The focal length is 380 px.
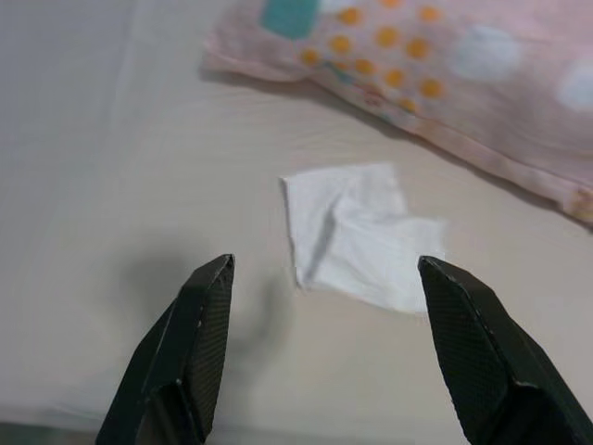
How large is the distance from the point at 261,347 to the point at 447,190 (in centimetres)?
19.5

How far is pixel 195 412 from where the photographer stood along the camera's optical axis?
73mm

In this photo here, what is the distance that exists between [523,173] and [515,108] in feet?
0.192

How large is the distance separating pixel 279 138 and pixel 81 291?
21.5 cm

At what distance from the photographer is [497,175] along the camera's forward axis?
30.8 centimetres

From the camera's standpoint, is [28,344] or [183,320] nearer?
[183,320]

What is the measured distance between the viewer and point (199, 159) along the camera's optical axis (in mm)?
349

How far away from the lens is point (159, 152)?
14.10 inches

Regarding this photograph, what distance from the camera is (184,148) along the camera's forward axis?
1.167 feet

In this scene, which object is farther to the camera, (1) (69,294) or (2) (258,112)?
(2) (258,112)

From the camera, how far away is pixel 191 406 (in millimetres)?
71

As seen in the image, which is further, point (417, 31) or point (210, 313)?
point (417, 31)

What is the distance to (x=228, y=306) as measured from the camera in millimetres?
106

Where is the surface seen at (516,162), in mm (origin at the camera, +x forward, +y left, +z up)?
(280, -164, 41)

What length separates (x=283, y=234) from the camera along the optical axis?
0.314 meters

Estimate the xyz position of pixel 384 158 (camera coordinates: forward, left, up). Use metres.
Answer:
(0.327, -0.077, 0.051)

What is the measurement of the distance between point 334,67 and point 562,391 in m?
0.277

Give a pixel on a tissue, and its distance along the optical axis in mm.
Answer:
[357, 236], 292 mm
